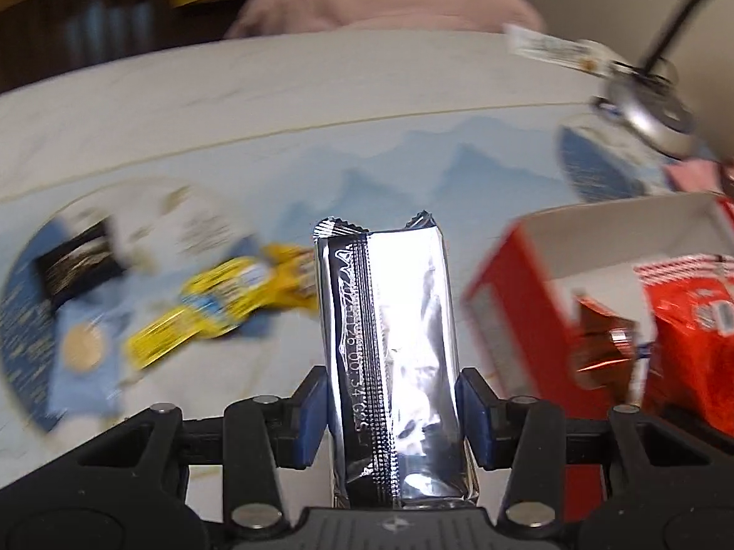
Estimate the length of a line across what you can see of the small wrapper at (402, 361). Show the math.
Actual size ≈ 4.1 cm
Edge pixels: (327, 368), (456, 357)
Size in the image = sqrt((456 - 327)^2 + (368 - 357)^2) = 129 px
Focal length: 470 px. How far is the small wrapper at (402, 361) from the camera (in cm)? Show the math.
Distance from the camera = focal length * actual size / size in the image = 470 * 4.1 / 129 = 14.9 cm
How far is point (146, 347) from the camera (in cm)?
29.7
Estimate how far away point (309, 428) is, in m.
0.113
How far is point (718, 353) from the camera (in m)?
0.156
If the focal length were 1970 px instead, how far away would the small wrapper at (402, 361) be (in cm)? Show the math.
Distance from the camera = focal length * actual size / size in the image = 1970 * 4.1 / 129 = 62.6 cm
